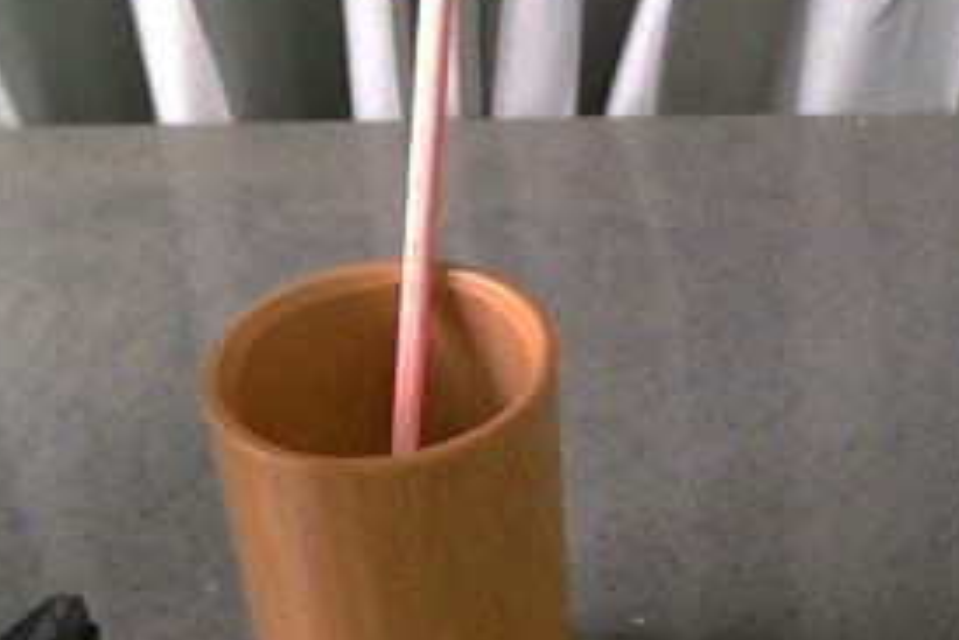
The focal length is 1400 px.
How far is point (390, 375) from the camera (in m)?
0.359
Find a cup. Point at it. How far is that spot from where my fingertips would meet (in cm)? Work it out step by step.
Where the fingertips would meet: at (668, 638), depth ≈ 10.0 cm
Cup: at (400, 575), depth ≈ 30.1 cm
Forward = object depth - fingertip depth = 30.1 - 10.0 = 20.1 cm
Right of the fingertips ≈ -4.2 cm
Down from the fingertips ≈ 3.1 cm
Distance = sqrt(forward^2 + right^2 + down^2) = sqrt(20.1^2 + (-4.2)^2 + 3.1^2) = 20.8 cm
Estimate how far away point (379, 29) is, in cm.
69.0
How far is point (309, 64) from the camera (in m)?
0.733
